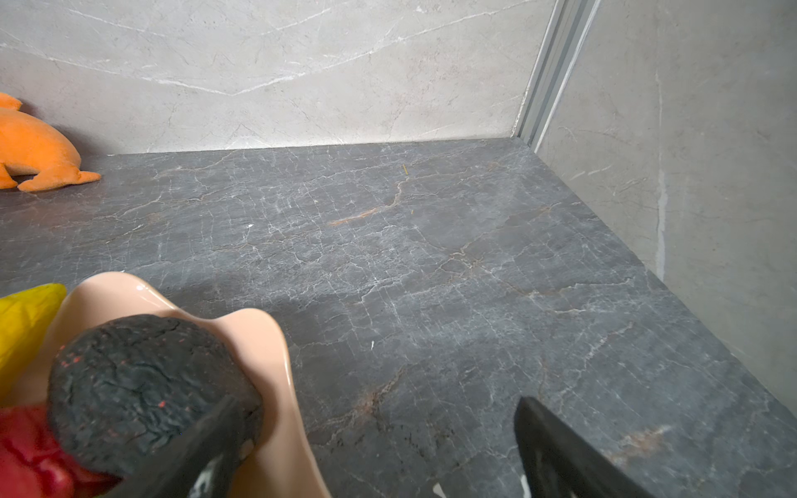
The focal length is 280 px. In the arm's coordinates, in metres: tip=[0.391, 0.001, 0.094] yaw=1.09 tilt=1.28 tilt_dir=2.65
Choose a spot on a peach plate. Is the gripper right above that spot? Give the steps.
Peach plate: at (117, 301)
Going straight down, the gripper lands at: (382, 468)
Gap right in the picture ≈ -0.143 m
Gap up in the picture ≈ 0.056 m
Picture right, in the arm's axes = (cos(yaw), sin(yaw)) = (cos(1.09), sin(1.09)) = (0.462, 0.887)
Picture up, in the arm's axes = (-sin(yaw), cos(yaw)) = (-0.887, 0.462)
Move = gap right · picture right + gap up · picture up = -0.143 · (0.462, 0.887) + 0.056 · (-0.887, 0.462) = (-0.116, -0.101) m
Goal = tip + move = (0.391, 0.001) + (-0.116, -0.101) = (0.275, -0.100) m
Distance to move = √((-0.116)² + (-0.101)²) = 0.154 m
Lined up (within 0.02 m)? 0.154 ≥ 0.02, so no
